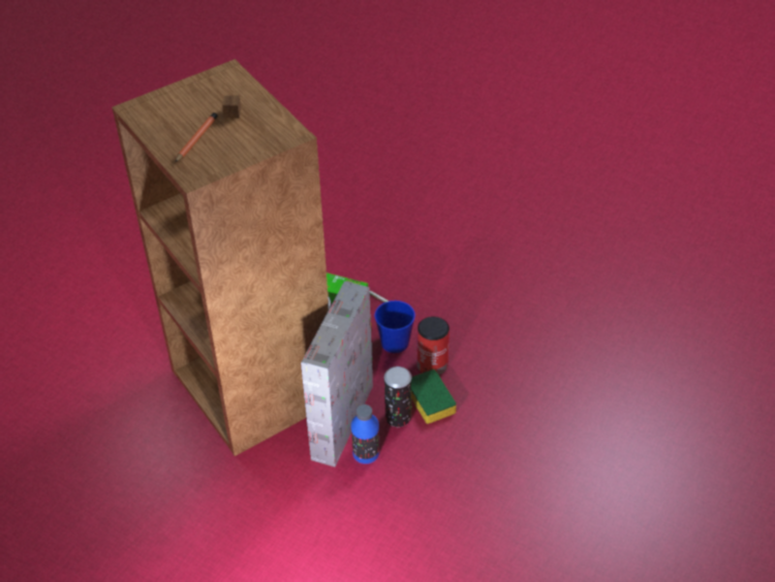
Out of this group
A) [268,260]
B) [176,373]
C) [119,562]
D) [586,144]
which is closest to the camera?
[268,260]

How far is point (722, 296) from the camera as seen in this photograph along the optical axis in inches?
102.53

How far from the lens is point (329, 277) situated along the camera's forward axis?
260.8 centimetres

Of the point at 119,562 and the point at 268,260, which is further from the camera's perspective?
the point at 119,562

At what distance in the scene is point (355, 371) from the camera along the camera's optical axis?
2.270m

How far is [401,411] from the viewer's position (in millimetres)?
2324

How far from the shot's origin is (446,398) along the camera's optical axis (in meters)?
2.374

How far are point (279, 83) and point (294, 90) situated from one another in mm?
52

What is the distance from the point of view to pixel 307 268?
82.69 inches

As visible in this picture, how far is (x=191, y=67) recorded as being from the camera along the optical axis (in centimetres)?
323.5

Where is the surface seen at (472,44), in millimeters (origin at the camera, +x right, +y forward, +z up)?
(239, 3295, 696)

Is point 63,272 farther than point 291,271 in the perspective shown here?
Yes

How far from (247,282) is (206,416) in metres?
0.461

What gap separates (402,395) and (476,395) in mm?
203

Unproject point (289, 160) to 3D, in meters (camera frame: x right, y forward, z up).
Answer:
(-0.161, 1.908, 0.213)

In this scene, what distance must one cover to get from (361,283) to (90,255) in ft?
2.138

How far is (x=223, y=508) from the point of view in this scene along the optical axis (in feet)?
7.330
